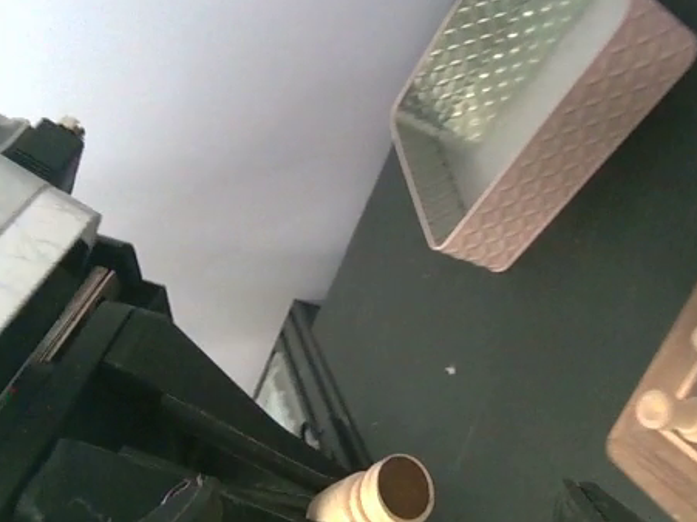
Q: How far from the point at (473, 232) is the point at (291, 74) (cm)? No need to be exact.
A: About 34 centimeters
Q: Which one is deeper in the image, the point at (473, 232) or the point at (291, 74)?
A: The point at (291, 74)
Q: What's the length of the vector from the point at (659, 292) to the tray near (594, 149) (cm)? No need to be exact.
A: About 9 centimeters
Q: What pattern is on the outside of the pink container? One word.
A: Diamonds
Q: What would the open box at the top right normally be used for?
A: It's normally used for storing or organizing small items.
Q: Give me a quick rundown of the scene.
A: A dark gray work surface holds an open pink textured bin at the top right and part of a wooden item at the right edge. Black gripper hardware fills the lower left, with a light wooden cylindrical piece with a dark round end next to it. The area behind the surface is plain and pale.
